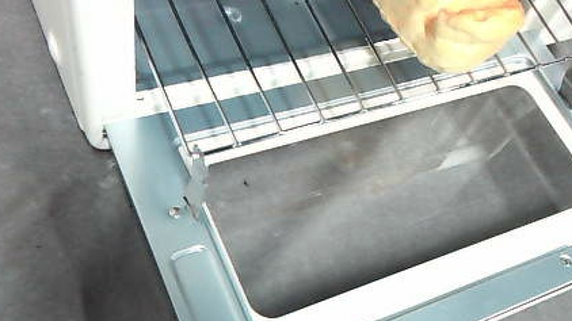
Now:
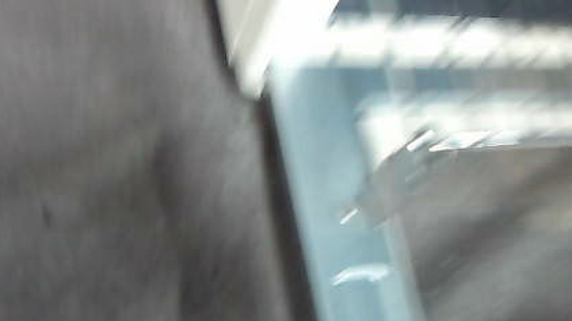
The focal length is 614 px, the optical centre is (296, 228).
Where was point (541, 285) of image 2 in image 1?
[355, 234]
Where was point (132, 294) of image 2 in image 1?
[49, 305]
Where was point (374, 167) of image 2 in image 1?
[191, 181]
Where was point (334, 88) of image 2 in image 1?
[155, 135]
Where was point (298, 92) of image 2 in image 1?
[130, 144]
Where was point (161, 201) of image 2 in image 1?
[59, 238]
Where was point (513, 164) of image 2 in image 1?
[322, 153]
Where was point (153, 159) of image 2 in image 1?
[48, 211]
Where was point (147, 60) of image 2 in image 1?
[31, 144]
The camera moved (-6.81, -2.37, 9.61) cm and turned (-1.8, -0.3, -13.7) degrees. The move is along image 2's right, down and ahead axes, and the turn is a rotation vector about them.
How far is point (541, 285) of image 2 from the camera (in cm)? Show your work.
Same point in image 1: (355, 234)
Lens distortion: small
With the camera's turn undone = (355, 234) rotated by (1.8, 0.3, 13.7) degrees = (357, 229)
Disparity in x = 357 - 541 = -184 px
Pixels from centre = 357 - 296 = 61 px
Depth = (focal length * move right - pixels from centre * move ahead) / disparity = (614 * (-6.81) - 61 * 9.61) / (-184) = (-4181.34 - 586.21) / (-184) = -4767.55 / (-184) = 25.9 cm
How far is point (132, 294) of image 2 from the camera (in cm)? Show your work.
Same point in image 1: (49, 305)
Lens distortion: small
With the camera's turn undone = (49, 305) rotated by (1.8, 0.3, 13.7) degrees = (44, 226)
Disparity in x = 44 - 132 = -88 px
Pixels from centre = 44 - 296 = -252 px
Depth = (focal length * move right - pixels from centre * move ahead) / disparity = (614 * (-6.81) - (-252) * 9.61) / (-88) = (-4181.34 - (-2421.72)) / (-88) = -1759.62 / (-88) = 20.0 cm
